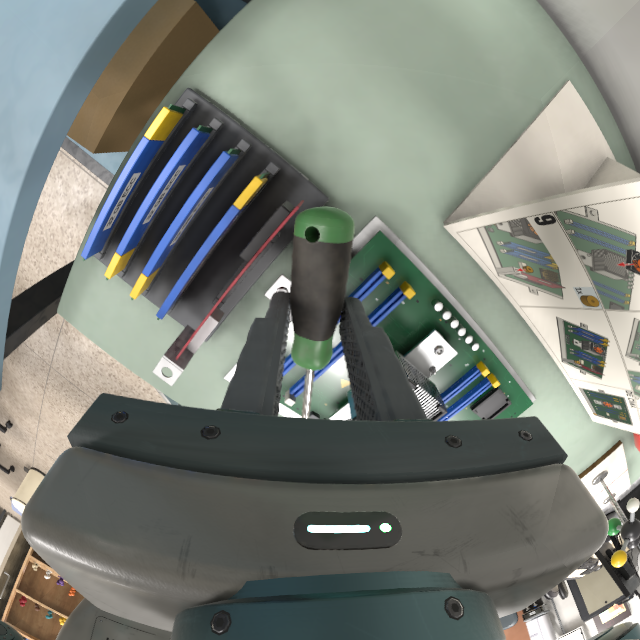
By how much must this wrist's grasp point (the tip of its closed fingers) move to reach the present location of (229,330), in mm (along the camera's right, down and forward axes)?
(-76, 14, 69)

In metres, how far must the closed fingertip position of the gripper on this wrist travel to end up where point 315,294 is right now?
0.029

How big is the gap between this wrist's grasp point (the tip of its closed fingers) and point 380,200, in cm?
9.9

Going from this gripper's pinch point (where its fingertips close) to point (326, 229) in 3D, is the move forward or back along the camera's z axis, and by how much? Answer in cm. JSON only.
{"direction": "back", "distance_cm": 4.5}

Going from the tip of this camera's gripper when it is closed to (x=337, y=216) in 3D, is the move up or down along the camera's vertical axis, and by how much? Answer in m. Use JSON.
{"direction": "up", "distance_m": 0.049}

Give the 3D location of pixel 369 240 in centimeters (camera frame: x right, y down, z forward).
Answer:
(3.8, -6.0, 24.1)

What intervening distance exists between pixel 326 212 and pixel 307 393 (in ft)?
0.413

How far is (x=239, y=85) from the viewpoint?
186mm

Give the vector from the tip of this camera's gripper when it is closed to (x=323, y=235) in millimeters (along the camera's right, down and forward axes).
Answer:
(5, -38, -43)

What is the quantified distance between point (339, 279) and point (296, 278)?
2.4 centimetres

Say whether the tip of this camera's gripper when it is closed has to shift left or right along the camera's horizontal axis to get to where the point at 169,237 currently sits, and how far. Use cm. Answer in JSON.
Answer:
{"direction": "left", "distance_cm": 9.7}

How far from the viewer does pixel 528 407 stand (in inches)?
12.84

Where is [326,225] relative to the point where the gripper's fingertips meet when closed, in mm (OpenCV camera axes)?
(6, -43, -45)

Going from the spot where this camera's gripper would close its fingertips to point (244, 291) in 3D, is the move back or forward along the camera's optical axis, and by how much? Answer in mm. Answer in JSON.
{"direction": "forward", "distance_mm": 44}

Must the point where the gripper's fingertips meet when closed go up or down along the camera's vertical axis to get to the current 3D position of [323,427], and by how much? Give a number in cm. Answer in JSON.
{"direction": "down", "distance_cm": 3.1}

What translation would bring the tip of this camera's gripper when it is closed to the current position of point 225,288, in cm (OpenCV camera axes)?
(-6.8, -1.9, 3.1)

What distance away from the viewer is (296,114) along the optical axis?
199 millimetres

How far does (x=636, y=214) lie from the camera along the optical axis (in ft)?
0.340

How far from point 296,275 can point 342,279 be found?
0.026 meters

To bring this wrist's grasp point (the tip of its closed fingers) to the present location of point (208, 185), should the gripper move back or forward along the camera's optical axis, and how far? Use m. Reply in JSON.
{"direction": "back", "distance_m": 0.025}
